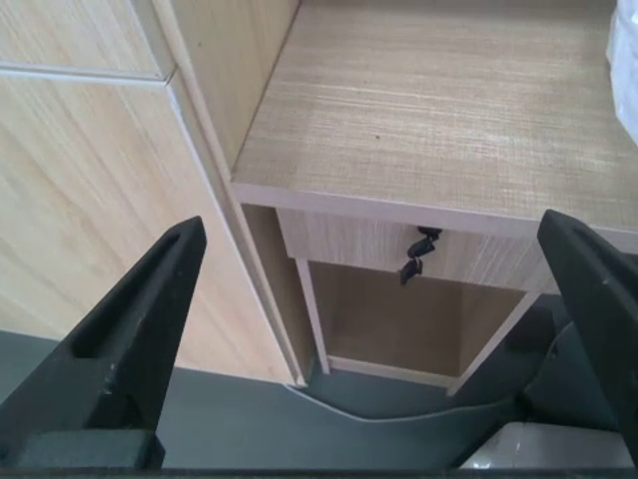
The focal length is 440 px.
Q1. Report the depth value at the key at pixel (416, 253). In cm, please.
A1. 38.5

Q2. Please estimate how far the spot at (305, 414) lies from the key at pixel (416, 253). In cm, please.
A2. 66.1

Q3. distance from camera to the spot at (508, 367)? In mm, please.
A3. 955

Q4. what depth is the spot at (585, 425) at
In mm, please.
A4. 887

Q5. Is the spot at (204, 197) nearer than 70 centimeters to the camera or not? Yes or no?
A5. Yes.

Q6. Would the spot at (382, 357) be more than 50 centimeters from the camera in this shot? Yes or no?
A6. Yes.

